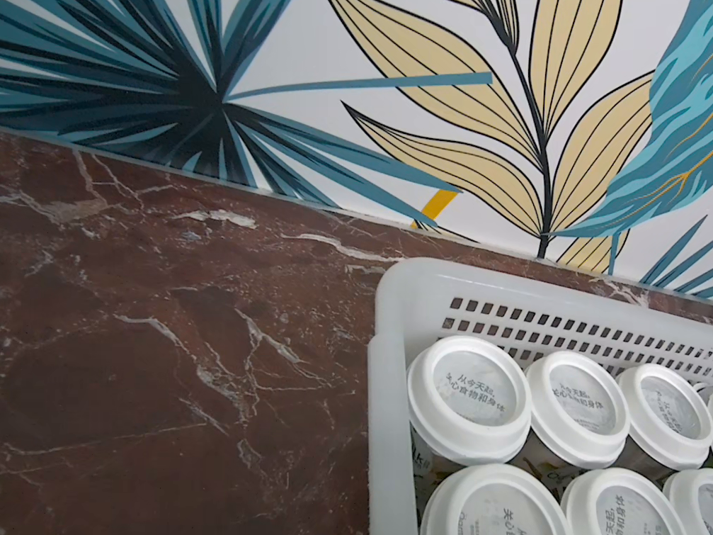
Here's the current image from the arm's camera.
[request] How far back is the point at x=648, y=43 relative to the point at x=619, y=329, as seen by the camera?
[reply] Something like 10.0 cm.
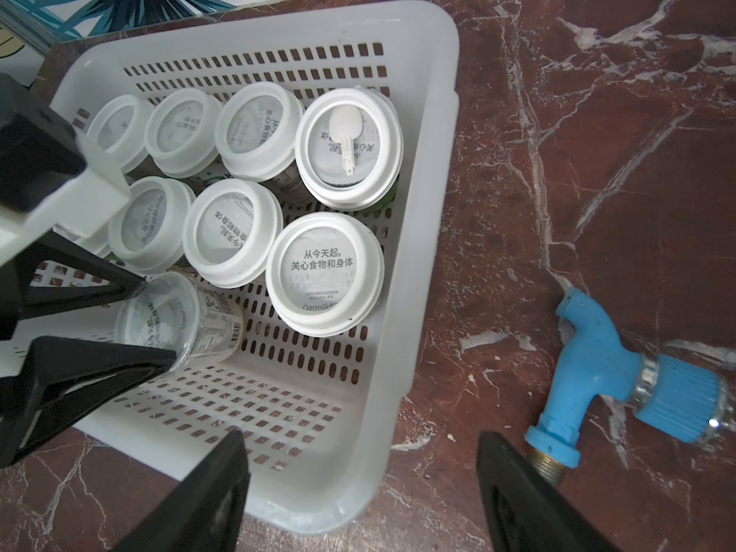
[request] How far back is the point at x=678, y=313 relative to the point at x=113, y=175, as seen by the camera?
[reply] Something like 7.5 cm.
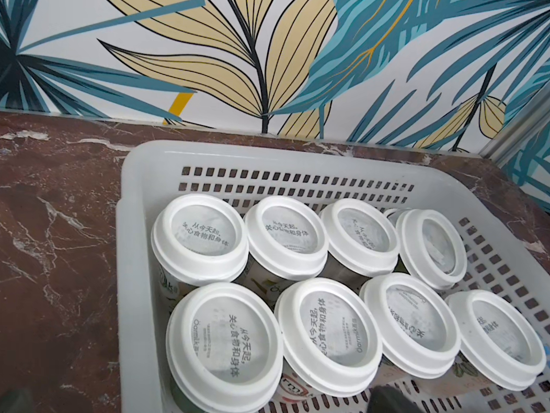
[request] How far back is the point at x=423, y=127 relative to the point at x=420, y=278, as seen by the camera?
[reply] Something like 37.9 cm.
